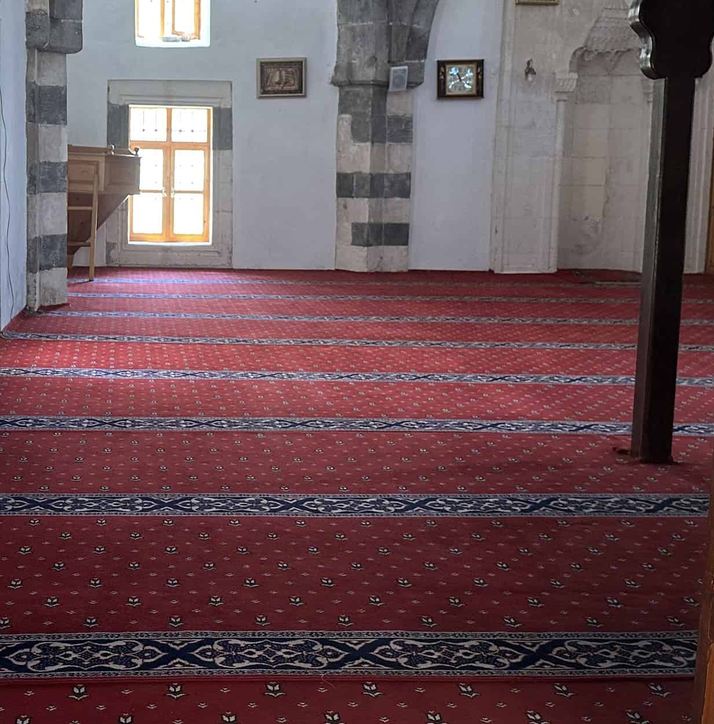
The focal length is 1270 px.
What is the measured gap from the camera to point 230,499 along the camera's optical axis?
15.6ft

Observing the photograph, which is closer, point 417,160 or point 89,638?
point 89,638

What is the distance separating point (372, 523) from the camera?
14.8ft

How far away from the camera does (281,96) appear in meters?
14.2

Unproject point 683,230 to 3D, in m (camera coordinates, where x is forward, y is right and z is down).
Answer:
(5.43, 1.39, -0.56)

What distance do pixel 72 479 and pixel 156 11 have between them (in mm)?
10226

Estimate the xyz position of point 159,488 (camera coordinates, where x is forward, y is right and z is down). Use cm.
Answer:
(488, -76, 48)

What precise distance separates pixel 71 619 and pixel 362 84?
1098 cm

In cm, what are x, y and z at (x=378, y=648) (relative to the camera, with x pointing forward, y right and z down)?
(333, 6, 75)

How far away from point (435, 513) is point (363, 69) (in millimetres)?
9811

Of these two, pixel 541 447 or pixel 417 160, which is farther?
pixel 417 160

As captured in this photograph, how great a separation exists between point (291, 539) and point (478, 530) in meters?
0.67

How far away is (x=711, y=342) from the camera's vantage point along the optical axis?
30.2 feet

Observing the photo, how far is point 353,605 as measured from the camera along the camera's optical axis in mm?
3653

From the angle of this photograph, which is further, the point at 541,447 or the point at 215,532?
the point at 541,447

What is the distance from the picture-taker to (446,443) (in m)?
5.79

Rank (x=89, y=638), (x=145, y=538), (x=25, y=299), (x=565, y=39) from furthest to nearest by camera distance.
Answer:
(x=565, y=39)
(x=25, y=299)
(x=145, y=538)
(x=89, y=638)

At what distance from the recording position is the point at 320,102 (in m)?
14.2

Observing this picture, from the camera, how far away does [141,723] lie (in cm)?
283

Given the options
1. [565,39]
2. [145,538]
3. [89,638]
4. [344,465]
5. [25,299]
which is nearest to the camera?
[89,638]

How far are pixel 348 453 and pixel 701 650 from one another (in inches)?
138

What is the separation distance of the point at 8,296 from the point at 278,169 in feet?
19.0

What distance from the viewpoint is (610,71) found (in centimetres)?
1496
